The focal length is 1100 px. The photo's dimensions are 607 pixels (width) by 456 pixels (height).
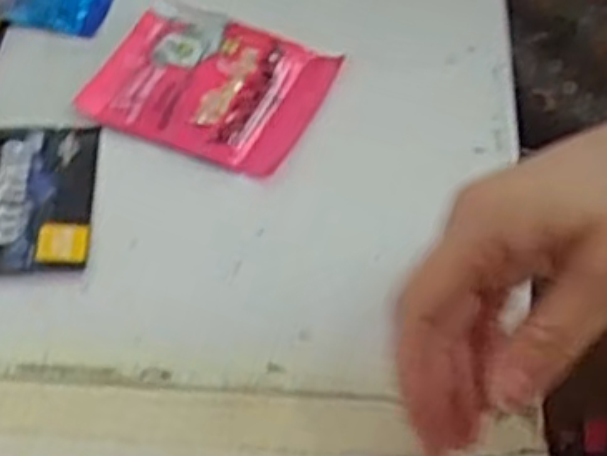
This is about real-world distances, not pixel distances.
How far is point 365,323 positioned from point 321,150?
8.9 centimetres

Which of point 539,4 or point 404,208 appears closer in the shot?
point 404,208

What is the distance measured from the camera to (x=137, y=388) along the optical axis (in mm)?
434

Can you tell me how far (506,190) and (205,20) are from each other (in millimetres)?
246

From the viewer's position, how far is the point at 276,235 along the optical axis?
47.7cm

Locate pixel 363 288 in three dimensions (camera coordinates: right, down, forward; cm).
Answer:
(2.5, 2.6, 46.3)

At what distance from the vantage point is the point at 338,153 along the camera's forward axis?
1.634 ft

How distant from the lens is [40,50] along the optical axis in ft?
1.813

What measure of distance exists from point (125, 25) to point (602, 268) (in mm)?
320

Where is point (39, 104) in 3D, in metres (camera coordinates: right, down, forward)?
(-0.127, -0.059, 0.520)

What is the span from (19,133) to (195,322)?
0.141m

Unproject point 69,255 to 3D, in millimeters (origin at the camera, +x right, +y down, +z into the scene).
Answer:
(-101, 12, 470)

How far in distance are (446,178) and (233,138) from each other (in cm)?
10.0

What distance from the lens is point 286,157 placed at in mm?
496

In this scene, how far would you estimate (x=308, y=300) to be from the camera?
1.497 ft

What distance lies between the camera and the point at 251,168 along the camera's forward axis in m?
0.504

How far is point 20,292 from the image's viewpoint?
1.504 ft

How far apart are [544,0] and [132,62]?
0.380 m

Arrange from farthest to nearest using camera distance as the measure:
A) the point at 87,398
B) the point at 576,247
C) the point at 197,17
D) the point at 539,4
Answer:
the point at 539,4, the point at 197,17, the point at 87,398, the point at 576,247

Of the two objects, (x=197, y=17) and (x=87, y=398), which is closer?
(x=87, y=398)

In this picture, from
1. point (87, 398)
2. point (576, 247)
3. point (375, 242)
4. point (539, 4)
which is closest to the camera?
point (576, 247)

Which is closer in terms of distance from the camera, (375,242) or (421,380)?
(421,380)

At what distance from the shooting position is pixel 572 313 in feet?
1.121
